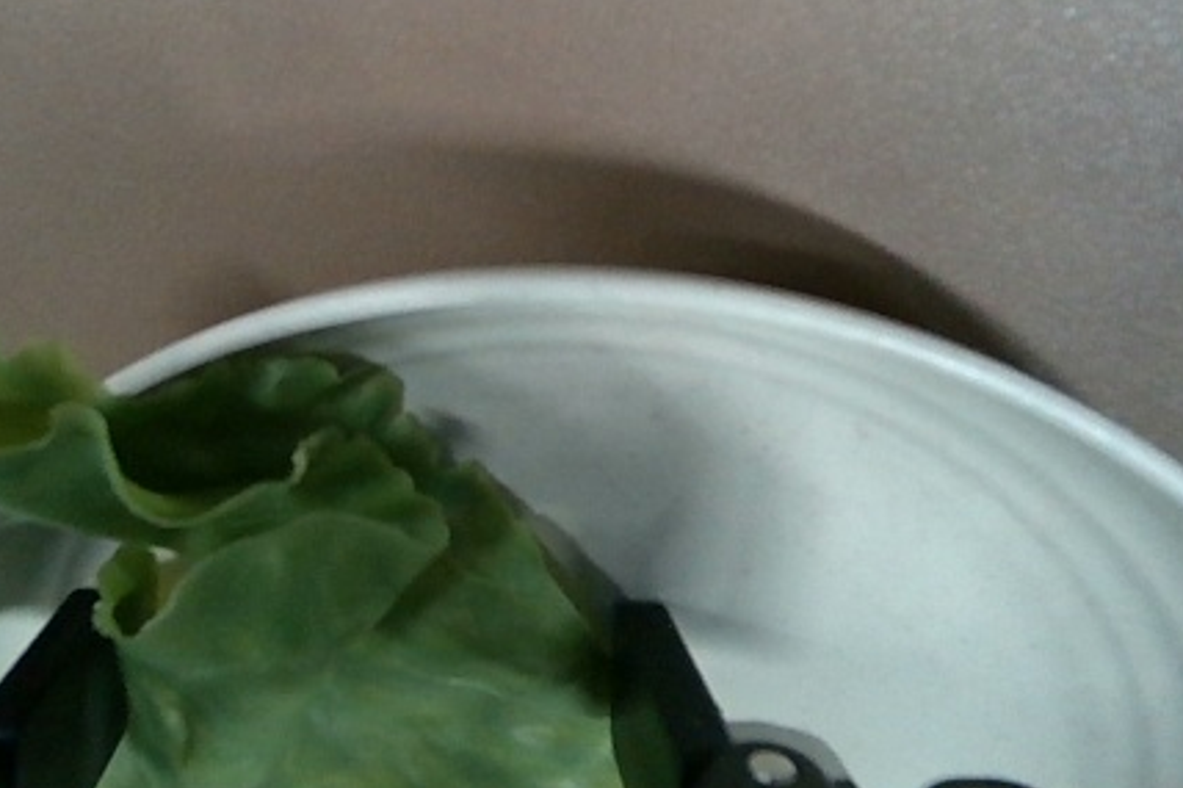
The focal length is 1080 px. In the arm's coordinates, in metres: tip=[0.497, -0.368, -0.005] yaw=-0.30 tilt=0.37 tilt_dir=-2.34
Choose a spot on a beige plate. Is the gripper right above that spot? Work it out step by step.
Beige plate: pixel (921, 501)
Where the gripper would land: (367, 668)
Gap right in the image ≈ 0.073 m
Gap up in the image ≈ 0.042 m
Image right, in the arm's axes = (cos(yaw), sin(yaw)) = (cos(-0.30), sin(-0.30)) = (0.955, -0.296)
Image up, in the arm's axes = (-sin(yaw), cos(yaw)) = (0.296, 0.955)
Move = gap right × image right + gap up × image up = 0.073 × (0.955, -0.296) + 0.042 × (0.296, 0.955) = (0.082, 0.019) m
New position = tip + move = (0.497, -0.368) + (0.082, 0.019) = (0.579, -0.349) m
Length of the move = √(0.082² + 0.019²) = 0.084 m
Lined up (within 0.02 m)? 0.084 ≥ 0.02, so no
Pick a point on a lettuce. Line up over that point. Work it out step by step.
Lettuce: pixel (319, 667)
Where the gripper would land: (367, 668)
Gap right in the image ≈ 0.002 m
Gap up in the image ≈ 0.028 m
Image right, in the arm's axes = (cos(yaw), sin(yaw)) = (cos(-0.30), sin(-0.30)) = (0.955, -0.296)
Image up, in the arm's axes = (-sin(yaw), cos(yaw)) = (0.296, 0.955)
Move = gap right × image right + gap up × image up = 0.002 × (0.955, -0.296) + 0.028 × (0.296, 0.955) = (0.010, 0.026) m
New position = tip + move = (0.497, -0.368) + (0.010, 0.026) = (0.507, -0.342) m
Length of the move = √(0.010² + 0.026²) = 0.028 m
Lined up to begin with (within 0.02 m)? 0.028 ≥ 0.02, so no
